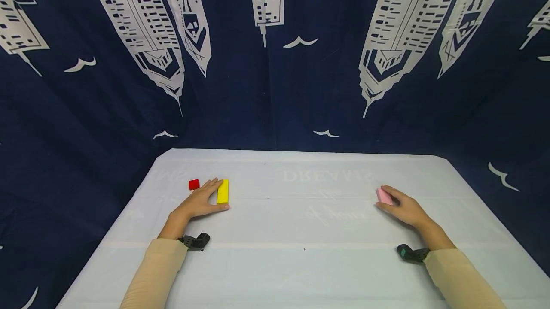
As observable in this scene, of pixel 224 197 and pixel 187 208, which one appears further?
pixel 224 197

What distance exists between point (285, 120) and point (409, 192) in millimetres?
431

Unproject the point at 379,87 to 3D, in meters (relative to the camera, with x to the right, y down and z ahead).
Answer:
(0.286, -0.193, 0.531)

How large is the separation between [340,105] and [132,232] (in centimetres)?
66.6

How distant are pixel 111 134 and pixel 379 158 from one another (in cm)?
85.0

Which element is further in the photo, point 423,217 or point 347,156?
point 347,156

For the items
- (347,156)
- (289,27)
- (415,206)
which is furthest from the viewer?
(347,156)

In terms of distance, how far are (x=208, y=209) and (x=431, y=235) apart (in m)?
0.51

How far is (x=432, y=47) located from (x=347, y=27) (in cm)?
18.3

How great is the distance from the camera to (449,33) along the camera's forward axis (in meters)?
0.41

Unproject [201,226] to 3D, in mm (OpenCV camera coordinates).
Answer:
(-174, 205, 526)

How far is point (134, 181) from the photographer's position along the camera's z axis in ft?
2.15

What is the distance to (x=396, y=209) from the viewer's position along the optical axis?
50.5 cm

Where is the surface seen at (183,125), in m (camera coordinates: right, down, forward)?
(-0.285, -0.108, 0.683)

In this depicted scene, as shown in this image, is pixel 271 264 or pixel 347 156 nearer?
pixel 271 264

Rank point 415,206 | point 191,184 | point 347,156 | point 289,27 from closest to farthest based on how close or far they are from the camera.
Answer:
point 289,27
point 415,206
point 191,184
point 347,156

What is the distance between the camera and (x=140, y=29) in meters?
0.46

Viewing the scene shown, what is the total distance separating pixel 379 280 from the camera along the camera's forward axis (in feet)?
1.42

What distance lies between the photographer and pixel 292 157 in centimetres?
74.1

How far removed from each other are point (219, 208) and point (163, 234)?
14.5 centimetres

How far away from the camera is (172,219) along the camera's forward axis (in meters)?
0.47

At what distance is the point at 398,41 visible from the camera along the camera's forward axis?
441 mm

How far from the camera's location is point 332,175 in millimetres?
655
